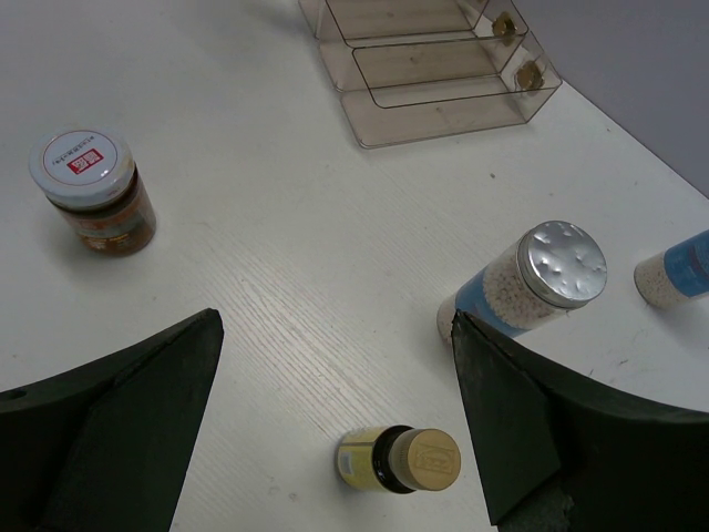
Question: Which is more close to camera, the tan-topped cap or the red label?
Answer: the tan-topped cap

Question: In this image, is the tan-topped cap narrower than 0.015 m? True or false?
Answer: false

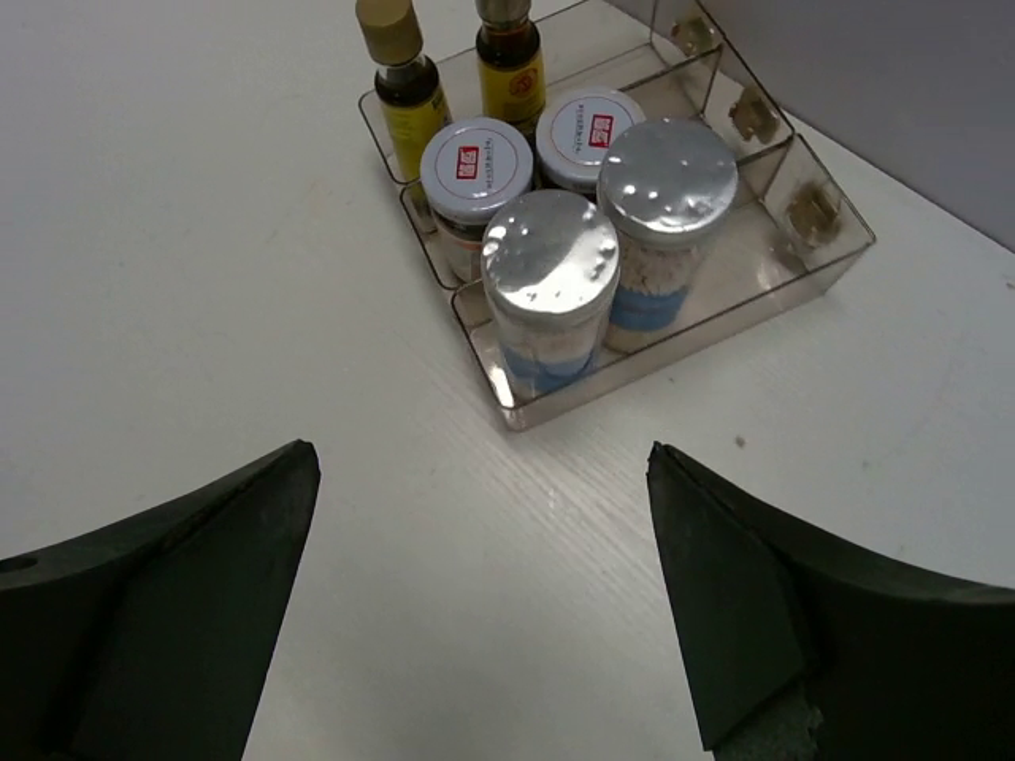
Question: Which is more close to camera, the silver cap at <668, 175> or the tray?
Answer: the silver cap

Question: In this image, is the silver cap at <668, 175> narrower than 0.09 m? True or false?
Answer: true

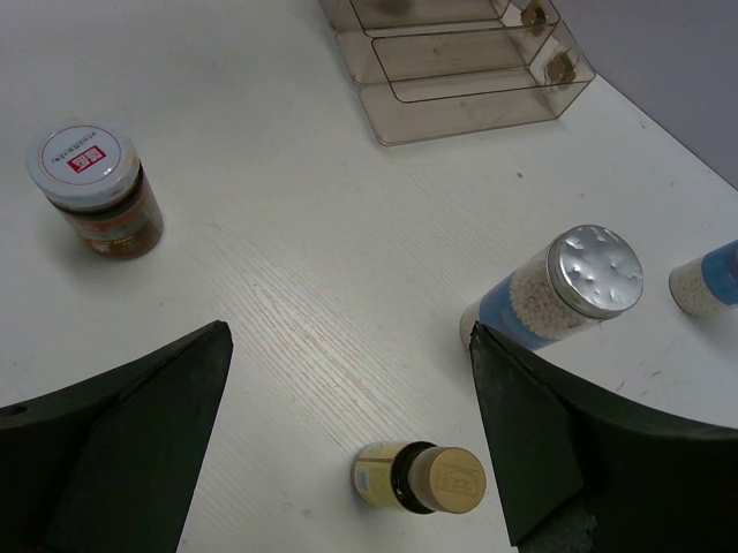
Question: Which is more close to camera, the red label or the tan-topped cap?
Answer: the tan-topped cap

